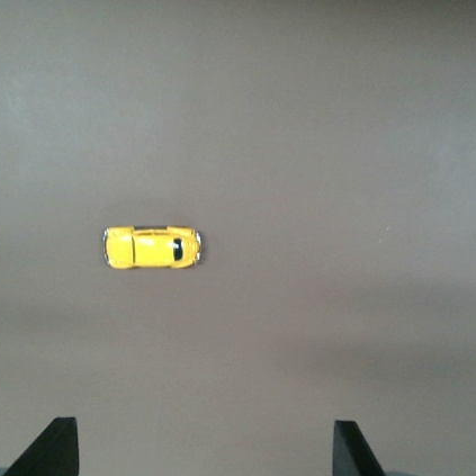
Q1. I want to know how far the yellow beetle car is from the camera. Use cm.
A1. 47.6 cm

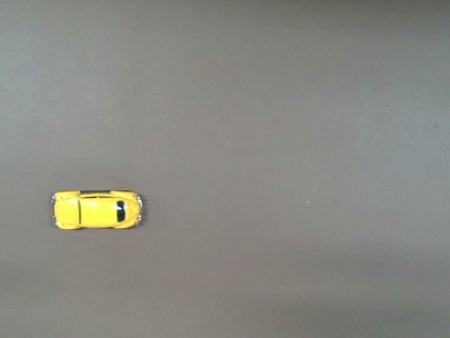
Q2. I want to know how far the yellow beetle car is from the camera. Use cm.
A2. 50.8 cm

